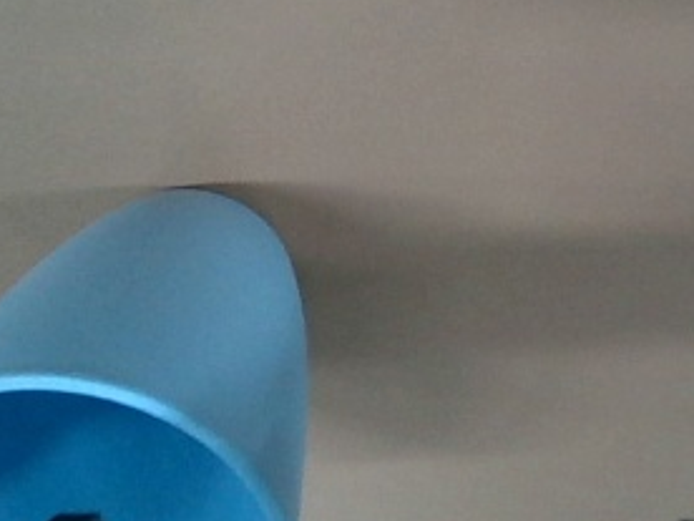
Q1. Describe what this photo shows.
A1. A blue cup sits at the lower left, partly cut off by the edges of the photo, with its open rim towards the camera. The rest of the view is a plain greyish-beige surface with soft shadows stretching to the right.

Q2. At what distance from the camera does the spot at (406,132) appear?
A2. 9.5 inches

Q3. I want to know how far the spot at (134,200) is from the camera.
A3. 10.2 inches

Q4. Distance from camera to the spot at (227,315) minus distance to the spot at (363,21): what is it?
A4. -1.3 inches

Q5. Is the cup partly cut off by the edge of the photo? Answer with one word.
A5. Yes

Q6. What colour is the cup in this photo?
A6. The cup is blue.

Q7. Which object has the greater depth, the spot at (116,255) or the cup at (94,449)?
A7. The cup at (94,449)

